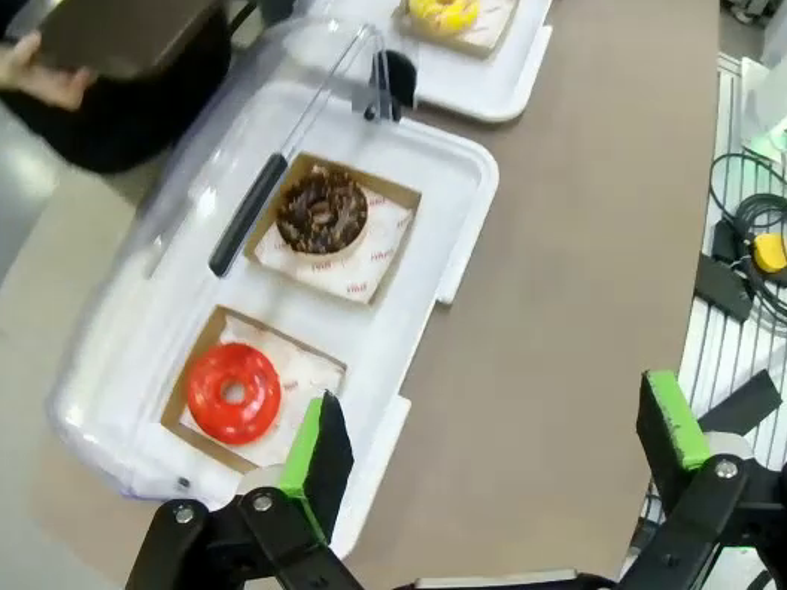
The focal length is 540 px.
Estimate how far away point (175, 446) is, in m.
0.437
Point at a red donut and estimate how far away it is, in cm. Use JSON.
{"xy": [236, 365], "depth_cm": 45.8}
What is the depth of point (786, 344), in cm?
69.1
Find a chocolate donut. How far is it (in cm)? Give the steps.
Pixel: (322, 210)
Opposite edges: (287, 242), (356, 187)
Apparent span = sqrt((356 - 287)^2 + (242 - 187)^2) = 88 px
Real span: about 8.8 cm
Depth = focal length * real span / apparent span = 540 * 8.8 / 88 = 54.0 cm
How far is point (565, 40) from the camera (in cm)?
69.6
